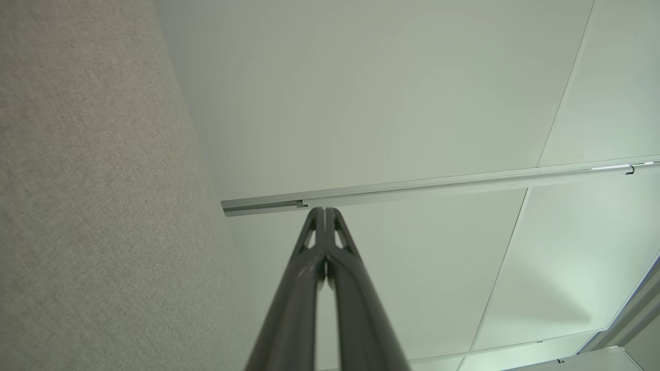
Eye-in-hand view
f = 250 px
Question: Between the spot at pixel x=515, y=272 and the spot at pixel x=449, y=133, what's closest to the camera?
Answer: The nearer one is the spot at pixel x=449, y=133.

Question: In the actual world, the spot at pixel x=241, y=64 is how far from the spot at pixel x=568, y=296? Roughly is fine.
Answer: Roughly 171 centimeters.

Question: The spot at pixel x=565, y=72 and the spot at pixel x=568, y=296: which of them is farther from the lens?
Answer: It's the spot at pixel x=568, y=296.

